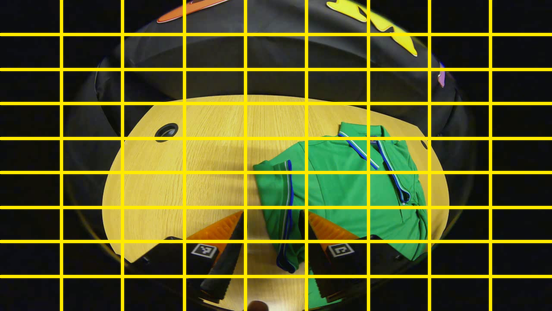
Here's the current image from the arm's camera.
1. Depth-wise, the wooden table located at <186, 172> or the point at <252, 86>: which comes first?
wooden table located at <186, 172>
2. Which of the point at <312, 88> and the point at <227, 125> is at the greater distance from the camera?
point at <312, 88>
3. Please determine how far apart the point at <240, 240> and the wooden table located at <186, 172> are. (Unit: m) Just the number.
0.139
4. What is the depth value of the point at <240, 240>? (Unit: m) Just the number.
0.106
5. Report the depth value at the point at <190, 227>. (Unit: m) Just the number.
0.134
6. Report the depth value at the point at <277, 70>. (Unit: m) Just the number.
0.239
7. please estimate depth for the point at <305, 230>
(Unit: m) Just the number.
0.106
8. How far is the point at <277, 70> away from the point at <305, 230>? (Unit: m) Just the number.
0.317
